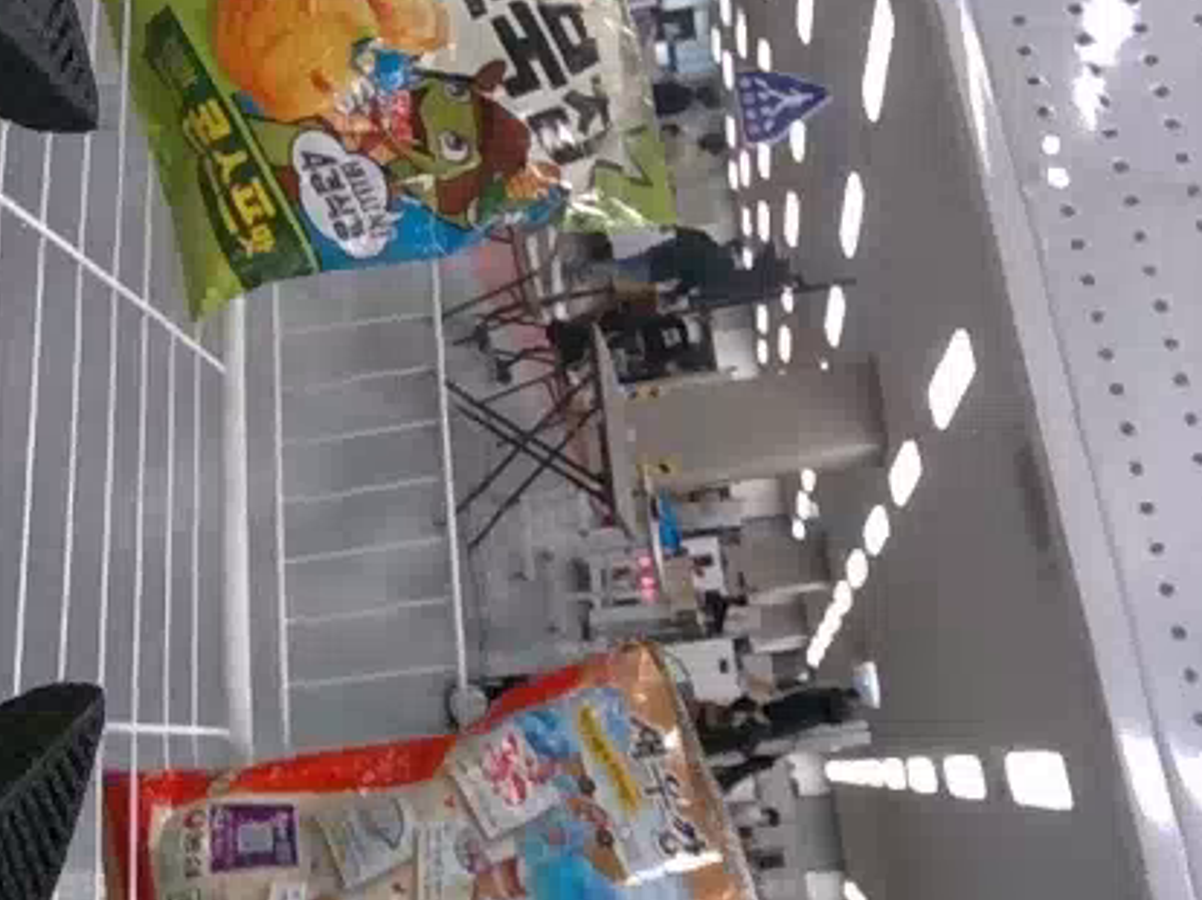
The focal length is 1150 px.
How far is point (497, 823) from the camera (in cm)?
39.2
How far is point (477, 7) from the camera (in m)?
0.49
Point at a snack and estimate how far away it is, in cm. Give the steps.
Location: (341, 120)
Edge pixels: (149, 134), (636, 37)
Span in pixels = √((636 - 149)² + (134 - 37)²) = 497 px
Real span ≈ 22.2 cm
Distance from the camera = focal length × real span / span in pixels = 1150 × 22.2 / 497 = 51.4 cm
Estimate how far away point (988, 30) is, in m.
0.51
